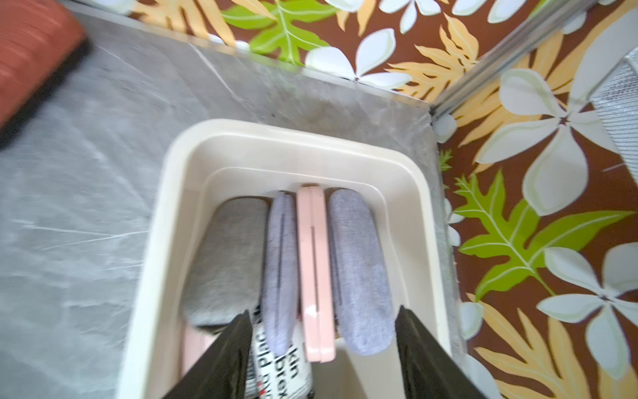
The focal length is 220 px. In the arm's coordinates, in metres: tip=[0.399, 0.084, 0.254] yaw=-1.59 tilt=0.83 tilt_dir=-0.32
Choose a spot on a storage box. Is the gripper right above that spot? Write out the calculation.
Storage box: pixel (227, 158)
Where the gripper would land: (280, 302)
Error right in the picture ≈ -0.056 m
Error up in the picture ≈ 0.112 m
Picture right, in the arm's axes = (cos(yaw), sin(yaw)) = (cos(-1.59), sin(-1.59)) = (-0.019, -1.000)
Picture up, in the arm's axes = (-sin(yaw), cos(yaw)) = (1.000, -0.019)
Move = error right * picture right + error up * picture up = -0.056 * (-0.019, -1.000) + 0.112 * (1.000, -0.019) = (0.113, 0.054) m
Target = tip + move = (0.399, 0.084) + (0.113, 0.054) = (0.512, 0.138) m
Distance to move = sqrt(0.113^2 + 0.054^2) = 0.125 m
Lined up (within 0.02 m)? 0.125 >= 0.02, so no
